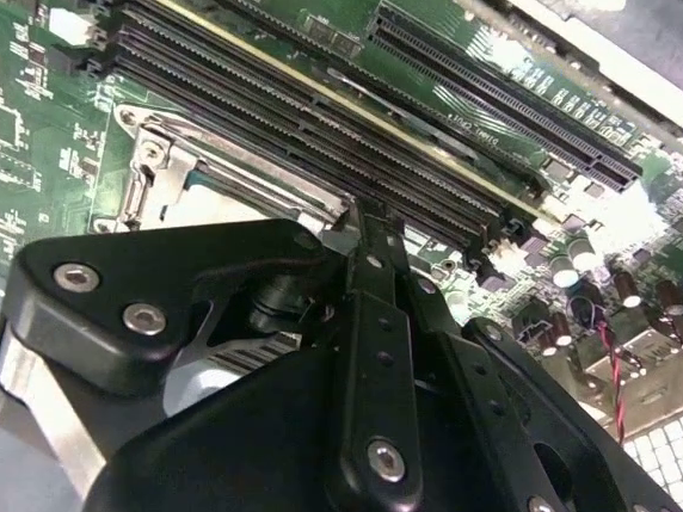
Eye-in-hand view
What depth would a depth sensor at the camera report for the spot at <143, 309>? Answer in centimetres. Roughly is fine. Leave out the unit. Answer: 7
What depth would a depth sensor at the camera report for the spot at <412, 54>? Answer in centimetres. Roughly is fine. Leave out the unit. Answer: 12
What depth would a depth sensor at the camera report for the spot at <214, 444>? Answer in centimetres. Roughly is fine. Leave out the unit. Answer: 6
What depth would a depth sensor at the camera report for the spot at <82, 39>? Answer in centimetres. Roughly is fine. Leave out the unit. Answer: 13
What depth would a depth sensor at the camera report for the spot at <463, 232>? Answer in centimetres. Roughly is fine. Leave out the unit. Answer: 17
What depth would a depth sensor at the camera report for the spot at <0, 279>? Answer in centimetres. Roughly is fine. Leave out the unit. Answer: 22
